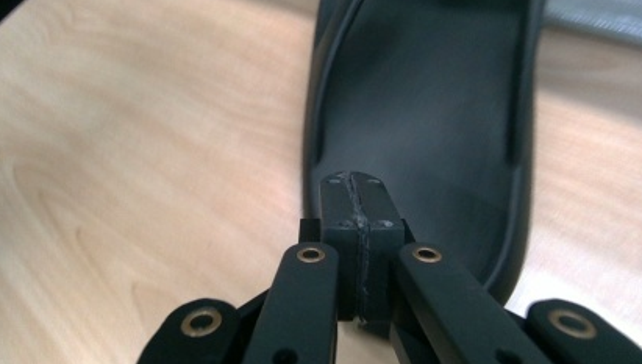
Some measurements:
| depth at the surface at <247, 221> | 179 mm |
| estimated 3D distance, the surface at <289, 119> to the surface at <55, 216> | 162 mm |
| distance camera to the surface at <405, 91> | 177 mm |
| Euclidean distance the surface at <444, 194> to the surface at <414, 186> | 14 mm |
| the surface at <247, 221> to the surface at <347, 149> dist | 64 mm |
| the surface at <347, 149> or the surface at <55, 216> farther away | the surface at <55, 216> |
| measured depth of the surface at <444, 194> | 150 mm |
